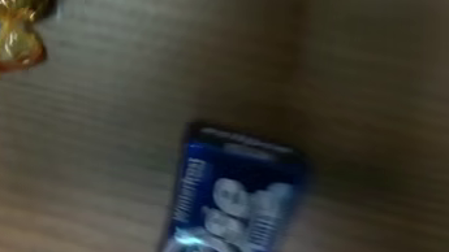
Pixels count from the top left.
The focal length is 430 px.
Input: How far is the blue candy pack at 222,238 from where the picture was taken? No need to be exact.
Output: The depth is 14 cm.
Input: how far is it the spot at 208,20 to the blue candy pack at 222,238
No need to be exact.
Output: Looks like 7 cm.
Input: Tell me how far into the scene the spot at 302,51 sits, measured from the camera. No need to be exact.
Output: It's 14 cm away.
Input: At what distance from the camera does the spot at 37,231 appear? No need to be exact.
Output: That's 16 cm.
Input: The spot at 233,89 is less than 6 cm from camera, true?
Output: Nope
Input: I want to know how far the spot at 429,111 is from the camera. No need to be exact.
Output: The camera is 14 cm from the spot at 429,111.
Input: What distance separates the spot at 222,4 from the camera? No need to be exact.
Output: Estimated at 13 cm.
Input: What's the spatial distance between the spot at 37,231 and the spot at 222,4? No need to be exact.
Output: That's roughly 11 cm.
